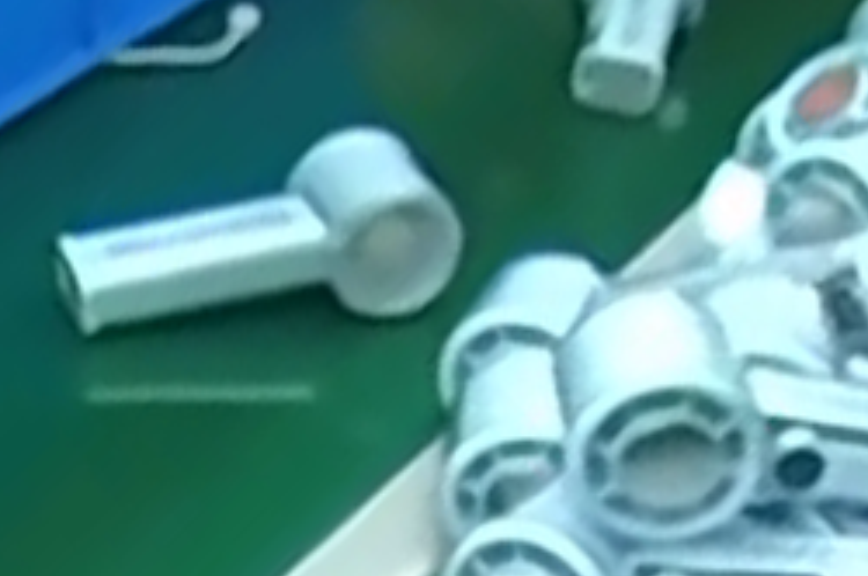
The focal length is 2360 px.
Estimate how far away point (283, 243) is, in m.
0.891
